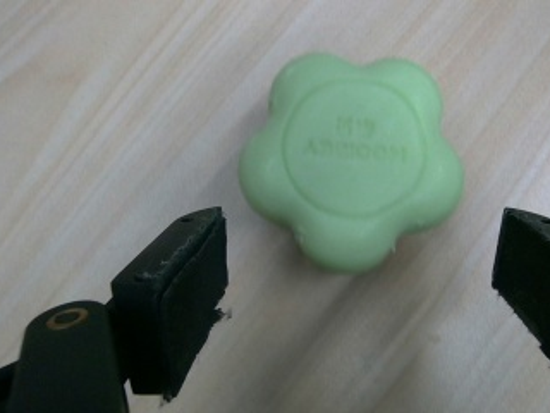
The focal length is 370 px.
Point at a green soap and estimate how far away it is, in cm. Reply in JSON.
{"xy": [351, 167], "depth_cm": 9.8}
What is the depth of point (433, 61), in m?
0.140
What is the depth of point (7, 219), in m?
0.133
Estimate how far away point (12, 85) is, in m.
0.139
